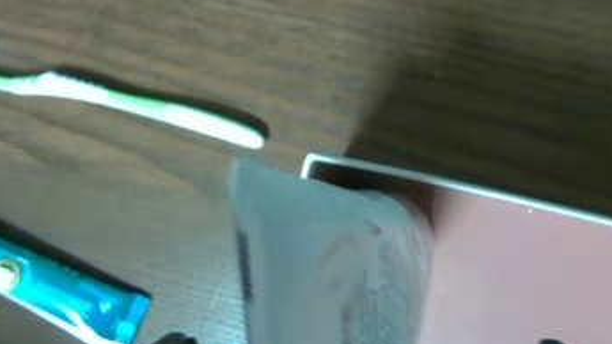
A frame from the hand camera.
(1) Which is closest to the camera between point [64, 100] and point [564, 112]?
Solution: Point [564, 112] is the nearer one.
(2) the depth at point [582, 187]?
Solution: Close to 25.5 cm.
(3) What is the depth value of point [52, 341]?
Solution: Its depth is about 30.6 cm.
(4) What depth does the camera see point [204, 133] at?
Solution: Close to 28.9 cm.
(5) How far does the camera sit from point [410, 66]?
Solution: Looks like 27.0 cm.
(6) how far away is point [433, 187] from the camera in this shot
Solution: 26.8 cm, roughly.
